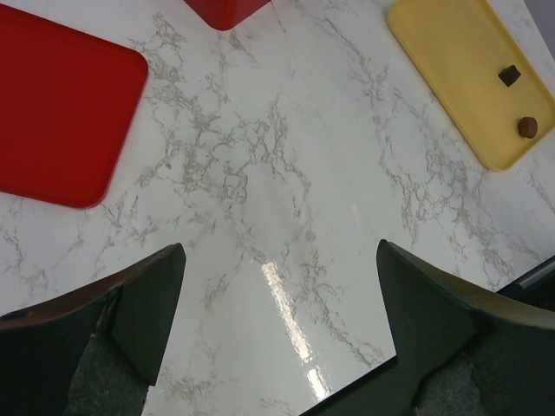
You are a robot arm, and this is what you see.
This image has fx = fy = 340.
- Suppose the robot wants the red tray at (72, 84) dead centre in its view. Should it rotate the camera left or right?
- Left
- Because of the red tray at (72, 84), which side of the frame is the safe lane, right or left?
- Right
